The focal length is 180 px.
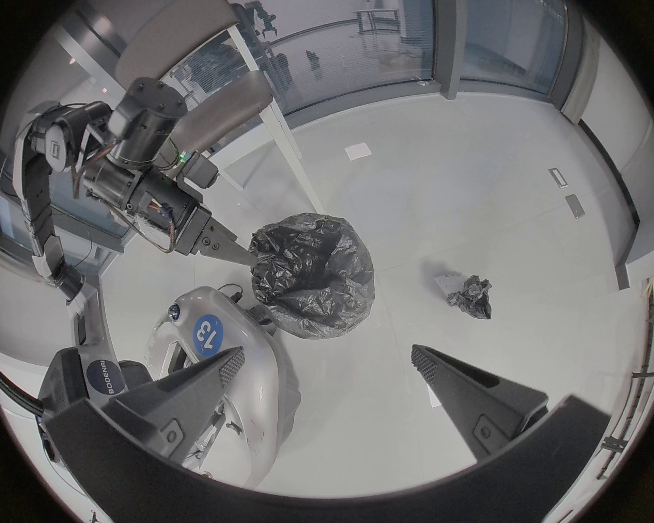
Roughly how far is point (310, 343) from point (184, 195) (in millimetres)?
504

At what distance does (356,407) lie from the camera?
0.421 m

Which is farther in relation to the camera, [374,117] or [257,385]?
[374,117]

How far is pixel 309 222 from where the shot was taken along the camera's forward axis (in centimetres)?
33.0

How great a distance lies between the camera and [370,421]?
39.7 cm

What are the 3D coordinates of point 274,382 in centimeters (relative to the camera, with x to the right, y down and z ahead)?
(-10.6, 24.8, 31.1)

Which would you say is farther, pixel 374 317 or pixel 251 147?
pixel 374 317

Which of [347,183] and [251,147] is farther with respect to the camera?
[347,183]

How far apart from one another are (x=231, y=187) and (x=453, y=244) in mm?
1018

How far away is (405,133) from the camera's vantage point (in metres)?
0.629

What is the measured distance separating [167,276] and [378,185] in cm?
116.3

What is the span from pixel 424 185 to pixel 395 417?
29.65 inches

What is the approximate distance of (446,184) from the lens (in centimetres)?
51.7

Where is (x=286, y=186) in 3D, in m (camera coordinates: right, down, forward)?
(-0.168, -0.325, 0.714)

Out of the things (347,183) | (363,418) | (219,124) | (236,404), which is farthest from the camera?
(347,183)

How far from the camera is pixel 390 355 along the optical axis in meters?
0.442

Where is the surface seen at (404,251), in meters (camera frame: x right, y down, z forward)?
(0.239, -0.031, 0.507)

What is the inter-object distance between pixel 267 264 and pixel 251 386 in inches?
9.91

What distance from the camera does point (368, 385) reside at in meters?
0.434

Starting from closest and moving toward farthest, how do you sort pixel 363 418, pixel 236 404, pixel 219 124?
pixel 219 124 < pixel 236 404 < pixel 363 418

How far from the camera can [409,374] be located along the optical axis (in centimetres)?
41.1

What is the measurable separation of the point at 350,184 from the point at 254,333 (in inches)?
23.06

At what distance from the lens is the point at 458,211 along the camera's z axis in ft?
1.581
